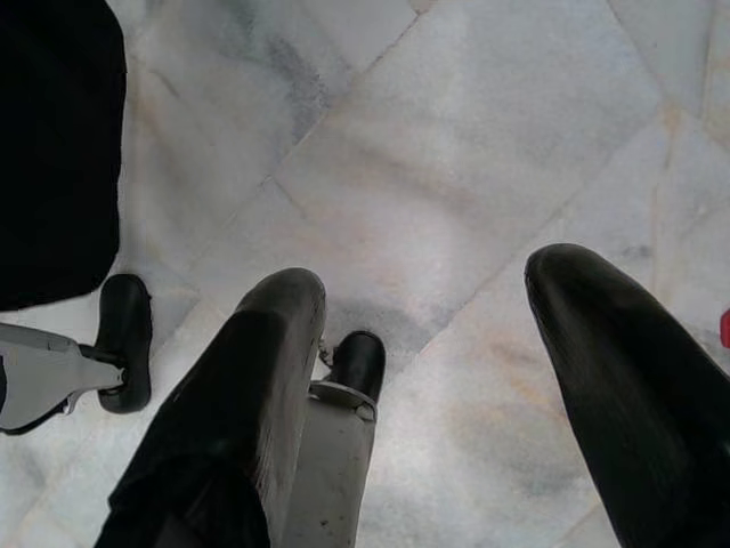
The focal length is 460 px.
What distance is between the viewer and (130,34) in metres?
0.631

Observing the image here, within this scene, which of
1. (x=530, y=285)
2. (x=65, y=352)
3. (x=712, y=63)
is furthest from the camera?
(x=712, y=63)

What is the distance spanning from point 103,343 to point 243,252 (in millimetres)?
215

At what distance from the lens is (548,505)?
63.1 cm

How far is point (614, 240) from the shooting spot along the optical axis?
0.613 m

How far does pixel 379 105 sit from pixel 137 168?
1.139 feet

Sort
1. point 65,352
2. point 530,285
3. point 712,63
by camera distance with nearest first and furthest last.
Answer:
point 530,285 < point 65,352 < point 712,63

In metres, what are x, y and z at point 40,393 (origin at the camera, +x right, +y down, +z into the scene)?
(-0.312, 0.121, 0.441)

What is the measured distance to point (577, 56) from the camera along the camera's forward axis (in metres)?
0.593

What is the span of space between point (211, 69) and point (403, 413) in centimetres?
54.0

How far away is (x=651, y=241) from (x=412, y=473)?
17.75 inches

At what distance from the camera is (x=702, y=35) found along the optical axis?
58.4 centimetres

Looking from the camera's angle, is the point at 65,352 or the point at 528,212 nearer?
the point at 65,352

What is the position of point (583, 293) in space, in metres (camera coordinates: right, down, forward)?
(0.038, 0.005, 0.080)

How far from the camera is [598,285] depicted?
0.259 ft

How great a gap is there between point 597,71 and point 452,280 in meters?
0.326

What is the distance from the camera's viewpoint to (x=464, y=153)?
612mm

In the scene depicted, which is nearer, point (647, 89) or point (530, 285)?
point (530, 285)

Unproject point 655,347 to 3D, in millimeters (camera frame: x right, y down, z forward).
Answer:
(40, 11, 64)

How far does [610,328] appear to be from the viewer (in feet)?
0.231

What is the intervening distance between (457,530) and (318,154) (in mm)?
555

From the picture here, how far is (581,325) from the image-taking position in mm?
78

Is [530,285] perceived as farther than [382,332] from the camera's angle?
No
